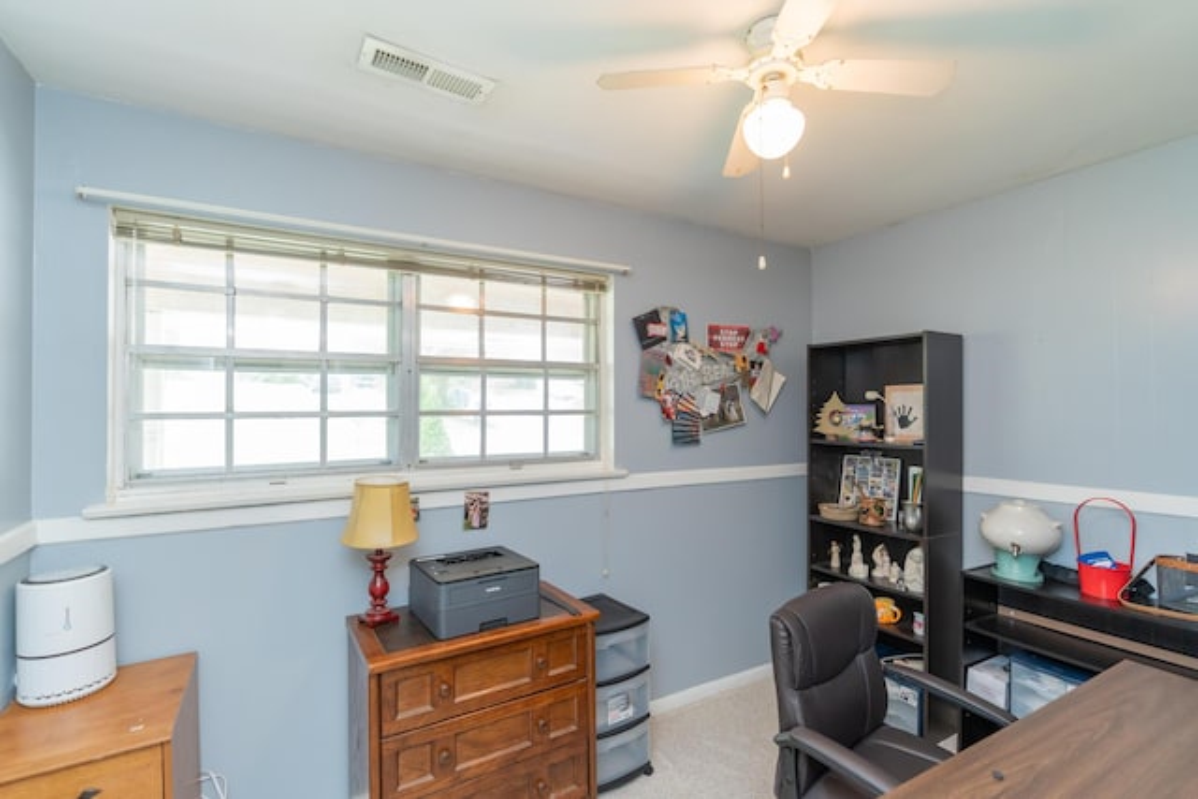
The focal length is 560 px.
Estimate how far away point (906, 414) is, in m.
2.81
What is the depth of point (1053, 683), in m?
2.25
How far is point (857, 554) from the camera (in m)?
2.96
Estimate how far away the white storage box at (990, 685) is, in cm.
237.1
